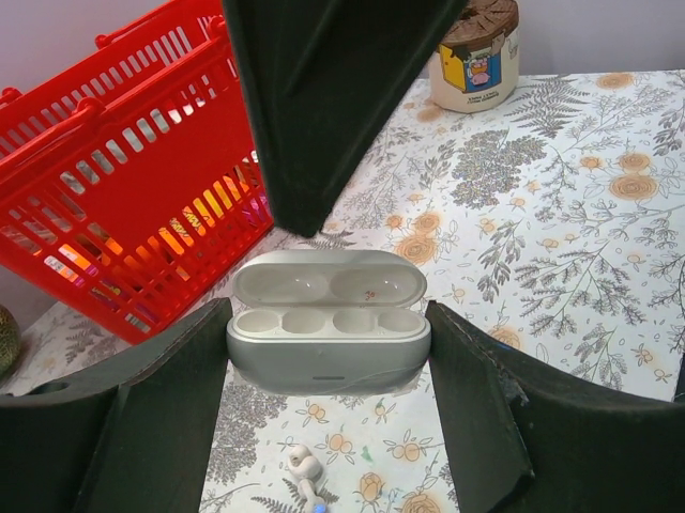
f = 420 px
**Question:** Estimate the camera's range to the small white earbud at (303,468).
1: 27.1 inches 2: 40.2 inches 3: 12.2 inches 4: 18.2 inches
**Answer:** 3

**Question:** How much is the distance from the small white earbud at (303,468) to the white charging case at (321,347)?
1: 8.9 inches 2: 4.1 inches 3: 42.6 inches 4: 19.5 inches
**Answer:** 1

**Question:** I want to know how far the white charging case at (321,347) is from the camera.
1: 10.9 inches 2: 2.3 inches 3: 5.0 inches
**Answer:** 3

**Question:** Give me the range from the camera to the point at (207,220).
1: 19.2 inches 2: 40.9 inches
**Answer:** 1

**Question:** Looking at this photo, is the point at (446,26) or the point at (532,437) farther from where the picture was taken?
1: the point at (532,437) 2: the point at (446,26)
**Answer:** 2

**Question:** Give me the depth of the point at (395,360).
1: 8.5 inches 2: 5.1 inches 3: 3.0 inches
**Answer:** 2

